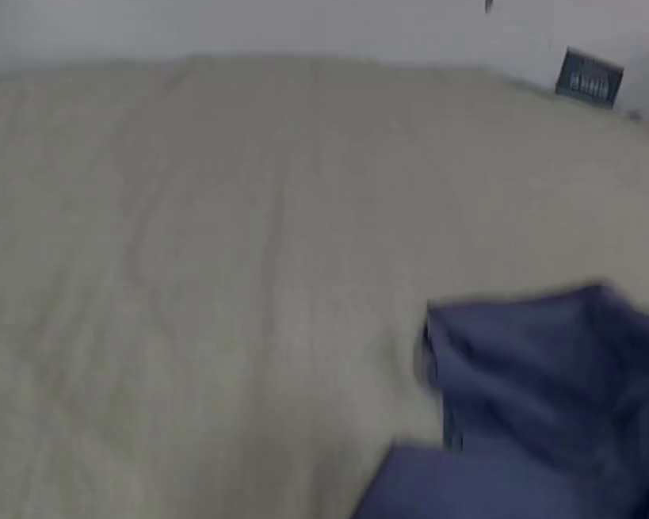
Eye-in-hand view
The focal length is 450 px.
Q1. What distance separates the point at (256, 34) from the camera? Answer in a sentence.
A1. The point at (256, 34) lies at roughly 959 millimetres from the camera.

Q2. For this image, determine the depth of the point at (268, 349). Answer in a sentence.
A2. The point at (268, 349) appears at a camera distance of 248 millimetres.

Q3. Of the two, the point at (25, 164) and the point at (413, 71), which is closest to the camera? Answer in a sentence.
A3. Comparing the point at (25, 164) and the point at (413, 71), the smaller distance from the camera belongs to the point at (25, 164).

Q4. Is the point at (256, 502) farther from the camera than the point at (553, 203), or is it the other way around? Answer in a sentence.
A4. Of the point at (256, 502) and the point at (553, 203), the one farther from the camera is the point at (553, 203).

